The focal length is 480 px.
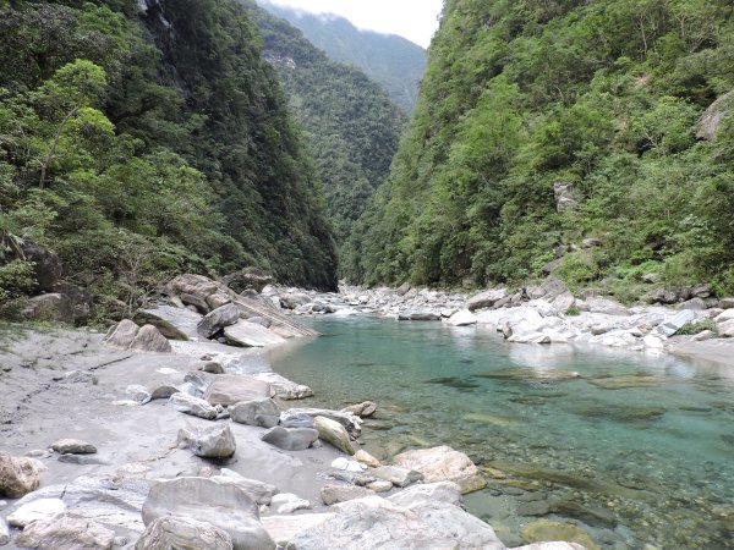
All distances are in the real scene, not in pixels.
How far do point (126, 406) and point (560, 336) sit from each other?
424 inches

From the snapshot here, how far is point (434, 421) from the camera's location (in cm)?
590

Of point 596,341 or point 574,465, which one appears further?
point 596,341

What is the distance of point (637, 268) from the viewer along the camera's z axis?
15805 mm

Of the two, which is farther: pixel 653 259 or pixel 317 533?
pixel 653 259

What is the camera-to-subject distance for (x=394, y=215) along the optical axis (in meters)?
44.1

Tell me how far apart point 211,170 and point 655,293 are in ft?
78.9

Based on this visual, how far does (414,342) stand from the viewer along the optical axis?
13383 mm

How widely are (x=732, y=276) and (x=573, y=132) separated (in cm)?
1338

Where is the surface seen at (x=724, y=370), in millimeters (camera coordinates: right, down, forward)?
(6133, 1646, 8281)

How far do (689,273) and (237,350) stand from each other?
12243 millimetres

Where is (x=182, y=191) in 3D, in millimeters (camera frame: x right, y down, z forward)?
(-7204, -3279, 18906)

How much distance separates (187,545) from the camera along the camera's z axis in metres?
2.14

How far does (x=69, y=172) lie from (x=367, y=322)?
11764mm

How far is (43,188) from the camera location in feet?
36.8

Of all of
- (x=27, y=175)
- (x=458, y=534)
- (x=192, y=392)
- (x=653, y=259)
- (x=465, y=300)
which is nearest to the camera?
(x=458, y=534)

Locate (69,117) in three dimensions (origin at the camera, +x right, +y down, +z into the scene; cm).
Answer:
(-769, -406, 1248)

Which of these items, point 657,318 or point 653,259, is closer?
point 657,318

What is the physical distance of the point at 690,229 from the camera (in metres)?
13.9

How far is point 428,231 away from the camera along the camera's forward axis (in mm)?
32531

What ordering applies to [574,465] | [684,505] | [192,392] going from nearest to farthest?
1. [684,505]
2. [574,465]
3. [192,392]

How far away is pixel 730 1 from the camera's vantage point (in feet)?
70.2

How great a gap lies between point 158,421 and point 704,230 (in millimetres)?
14160
